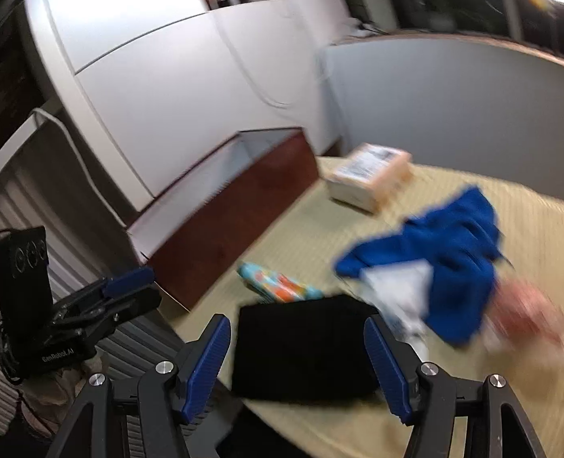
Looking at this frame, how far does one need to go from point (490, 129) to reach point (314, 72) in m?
0.522

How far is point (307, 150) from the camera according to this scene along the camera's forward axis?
0.375 metres

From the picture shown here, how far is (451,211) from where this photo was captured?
0.235 metres

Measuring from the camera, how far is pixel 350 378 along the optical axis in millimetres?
166

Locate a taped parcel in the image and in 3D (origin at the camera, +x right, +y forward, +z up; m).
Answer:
(370, 175), at (0.113, 0.303, 0.071)

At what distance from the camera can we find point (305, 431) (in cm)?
15.9

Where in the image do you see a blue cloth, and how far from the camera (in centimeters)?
(453, 256), 18.1 centimeters

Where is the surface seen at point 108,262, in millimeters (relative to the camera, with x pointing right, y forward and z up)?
(-414, 485, -68)

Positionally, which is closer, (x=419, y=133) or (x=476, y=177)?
(x=476, y=177)

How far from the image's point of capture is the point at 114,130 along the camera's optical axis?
0.336 meters

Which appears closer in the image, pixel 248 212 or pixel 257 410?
pixel 257 410

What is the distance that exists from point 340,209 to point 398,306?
0.186 meters

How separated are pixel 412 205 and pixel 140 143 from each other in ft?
1.483

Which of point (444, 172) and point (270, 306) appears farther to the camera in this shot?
point (444, 172)

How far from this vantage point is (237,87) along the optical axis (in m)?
0.488

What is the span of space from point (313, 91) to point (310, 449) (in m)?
0.788

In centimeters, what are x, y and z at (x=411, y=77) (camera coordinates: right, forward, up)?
(33.4, 51.3, 41.7)

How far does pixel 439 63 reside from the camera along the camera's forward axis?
0.427 meters

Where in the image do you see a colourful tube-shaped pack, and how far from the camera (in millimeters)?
[281, 286], 271 millimeters

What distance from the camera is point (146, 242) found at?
0.414m
